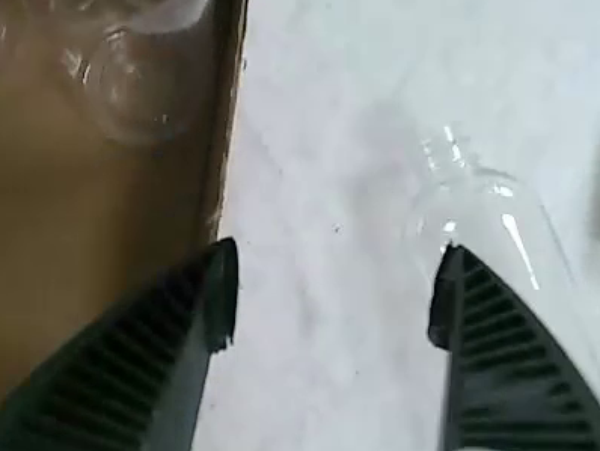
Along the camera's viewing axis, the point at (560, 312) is 9.8 inches out.
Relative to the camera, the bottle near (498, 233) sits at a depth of 10.0 inches.
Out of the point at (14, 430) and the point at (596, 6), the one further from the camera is the point at (596, 6).
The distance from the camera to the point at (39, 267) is 9.6 inches.
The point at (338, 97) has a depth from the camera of 10.0 inches.
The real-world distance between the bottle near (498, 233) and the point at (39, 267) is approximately 6.6 inches.
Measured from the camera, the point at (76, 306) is 9.6 inches away.
